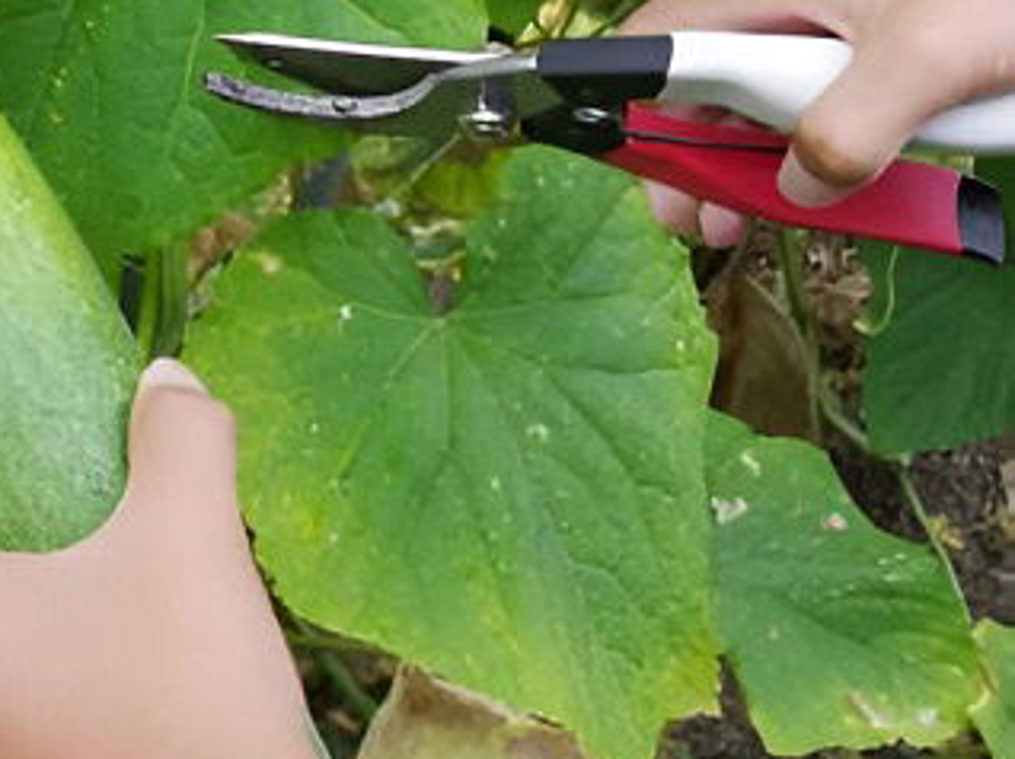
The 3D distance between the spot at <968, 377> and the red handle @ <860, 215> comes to 19.8 cm.
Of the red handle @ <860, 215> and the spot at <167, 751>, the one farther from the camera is the red handle @ <860, 215>.
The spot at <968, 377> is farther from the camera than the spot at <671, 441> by 15.2 cm.
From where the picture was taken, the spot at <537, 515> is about 83.7 cm away.
